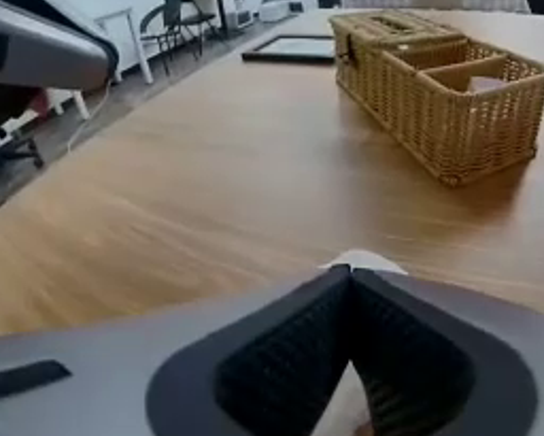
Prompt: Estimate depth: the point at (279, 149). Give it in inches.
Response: Approximately 14.2 inches.

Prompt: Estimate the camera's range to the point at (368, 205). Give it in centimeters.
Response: Approximately 27.2 centimeters.

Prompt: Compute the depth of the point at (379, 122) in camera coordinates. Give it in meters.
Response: Approximately 0.354 meters.

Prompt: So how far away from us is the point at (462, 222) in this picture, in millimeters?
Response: Approximately 232 millimeters.

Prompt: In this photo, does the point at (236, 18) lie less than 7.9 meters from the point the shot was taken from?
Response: Yep.

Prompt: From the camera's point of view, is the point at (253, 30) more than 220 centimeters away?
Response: Yep.

